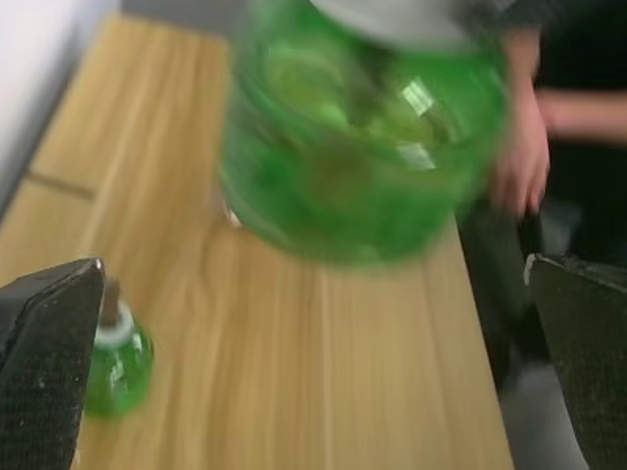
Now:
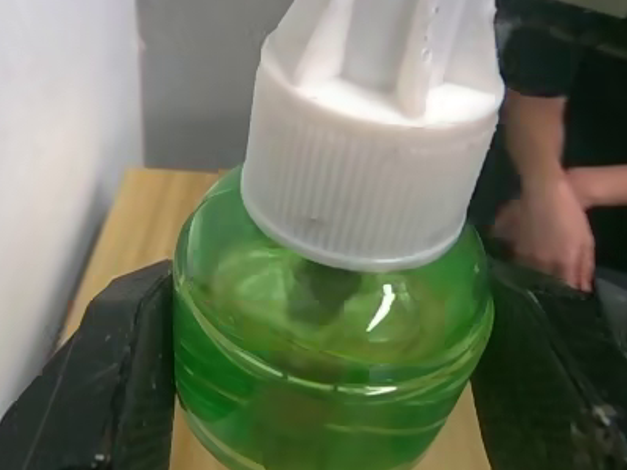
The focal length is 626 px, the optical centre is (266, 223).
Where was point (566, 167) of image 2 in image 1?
[537, 85]
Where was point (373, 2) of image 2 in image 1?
out of view
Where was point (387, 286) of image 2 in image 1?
moved
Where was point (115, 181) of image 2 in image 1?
[91, 28]
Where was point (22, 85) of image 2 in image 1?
out of view
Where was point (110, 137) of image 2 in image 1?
out of view
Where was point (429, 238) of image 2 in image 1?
moved
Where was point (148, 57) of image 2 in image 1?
out of view
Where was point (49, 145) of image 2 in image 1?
out of view
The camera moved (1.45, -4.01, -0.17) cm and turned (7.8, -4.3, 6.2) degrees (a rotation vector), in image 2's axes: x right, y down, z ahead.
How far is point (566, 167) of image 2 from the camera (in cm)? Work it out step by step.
Match in image 1: (537, 85)
Lens distortion: small
Corrected for the turn = (537, 85) rotated by (-7.8, 4.3, -6.2) degrees = (575, 138)
Disparity in y = 138 - 167 = -29 px
Pixels from centre = 138 - 223 = -85 px
Depth = (focal length * move down - pixels from centre * move ahead) / disparity = (626 * (-4.01) - (-85) * (-0.17)) / (-29) = (-2510.26 - 14.45) / (-29) = -2524.71 / (-29) = 87.1 cm
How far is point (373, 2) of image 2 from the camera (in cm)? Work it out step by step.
Match in image 1: out of view, so can't triangulate
Depth by eye: about 5.8 cm
